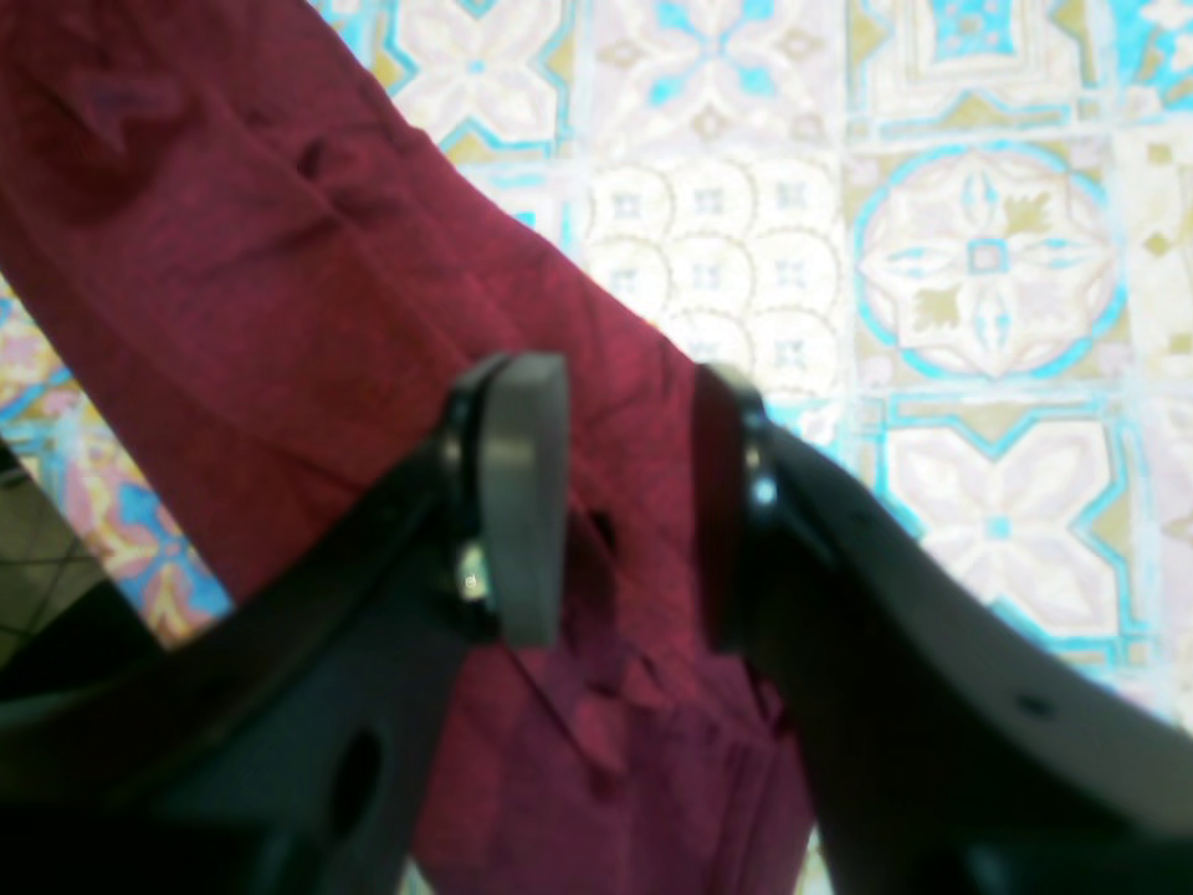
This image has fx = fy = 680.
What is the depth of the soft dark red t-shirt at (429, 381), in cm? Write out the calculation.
Real size: about 15.4 cm
Edge pixels: (197, 546), (581, 275)
Apparent size = sqrt((581 - 197)^2 + (546 - 275)^2) = 470 px
Depth = focal length * real size / apparent size = 680 * 15.4 / 470 = 22.3 cm
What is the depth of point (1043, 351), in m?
0.218
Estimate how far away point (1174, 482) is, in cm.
20.8
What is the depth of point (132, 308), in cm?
21.8
